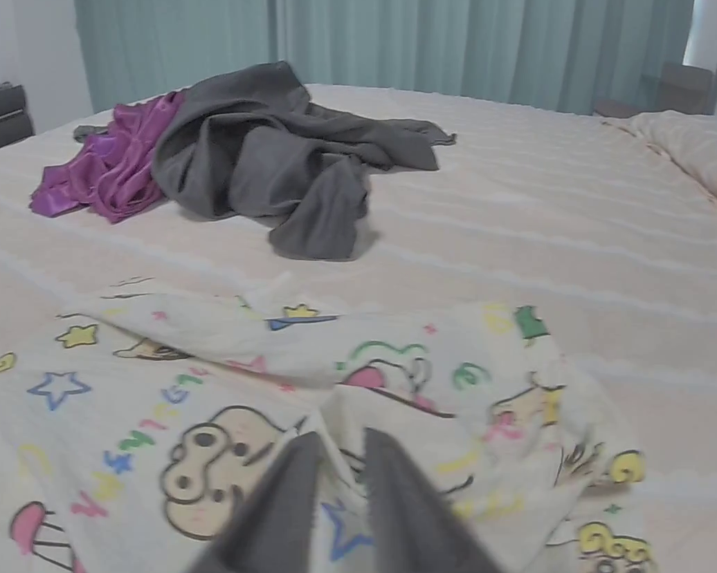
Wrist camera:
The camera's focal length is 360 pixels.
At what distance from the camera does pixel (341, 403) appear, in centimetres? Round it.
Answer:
It's roughly 12 cm from the lens.
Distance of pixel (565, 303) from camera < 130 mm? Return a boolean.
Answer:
false
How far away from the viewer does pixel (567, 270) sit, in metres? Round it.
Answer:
Around 0.28 m.
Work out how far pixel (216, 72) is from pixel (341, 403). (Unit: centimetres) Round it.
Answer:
They're about 198 cm apart.
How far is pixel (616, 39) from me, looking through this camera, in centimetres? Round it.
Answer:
The camera is 105 cm from pixel (616, 39).
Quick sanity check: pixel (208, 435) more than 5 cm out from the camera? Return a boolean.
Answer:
true
